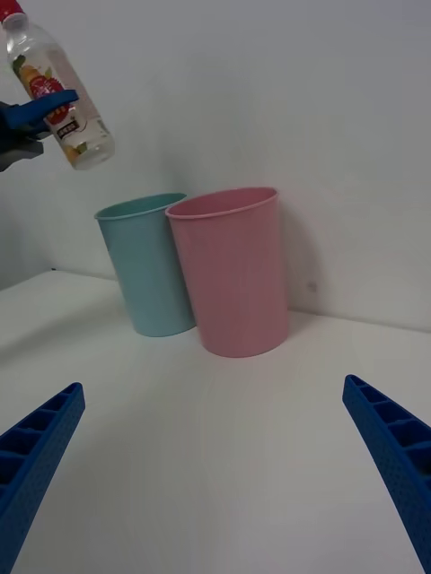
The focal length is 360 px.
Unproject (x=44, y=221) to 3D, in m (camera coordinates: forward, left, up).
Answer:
(1.050, 0.500, 0.203)

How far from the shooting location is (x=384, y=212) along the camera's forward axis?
18.61 inches

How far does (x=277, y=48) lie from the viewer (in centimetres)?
46.5

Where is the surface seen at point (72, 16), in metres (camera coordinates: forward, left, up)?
(0.649, 0.259, 0.509)

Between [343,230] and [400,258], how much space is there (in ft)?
0.287

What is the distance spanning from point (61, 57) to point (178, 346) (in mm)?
431

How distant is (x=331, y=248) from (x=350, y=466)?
315 mm

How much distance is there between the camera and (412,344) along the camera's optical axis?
0.483 metres

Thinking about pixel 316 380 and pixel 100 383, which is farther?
pixel 100 383

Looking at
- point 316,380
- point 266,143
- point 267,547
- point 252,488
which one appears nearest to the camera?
point 267,547

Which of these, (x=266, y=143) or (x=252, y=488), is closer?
(x=252, y=488)

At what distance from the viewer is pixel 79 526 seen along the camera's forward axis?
13.02 inches

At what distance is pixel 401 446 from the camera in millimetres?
106

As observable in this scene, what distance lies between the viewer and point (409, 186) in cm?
44.1

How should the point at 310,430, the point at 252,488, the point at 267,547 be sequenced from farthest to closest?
the point at 310,430
the point at 252,488
the point at 267,547

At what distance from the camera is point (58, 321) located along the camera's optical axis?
766mm

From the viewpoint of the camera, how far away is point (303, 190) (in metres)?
0.530

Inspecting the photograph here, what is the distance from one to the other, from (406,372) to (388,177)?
25.0 cm

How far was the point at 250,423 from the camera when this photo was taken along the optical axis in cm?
41.3

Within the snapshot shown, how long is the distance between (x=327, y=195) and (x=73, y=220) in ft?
2.284

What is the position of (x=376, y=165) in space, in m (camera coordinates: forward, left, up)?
(0.453, -0.213, 0.161)

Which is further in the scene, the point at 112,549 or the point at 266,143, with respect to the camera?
the point at 266,143

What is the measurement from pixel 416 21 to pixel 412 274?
0.962ft
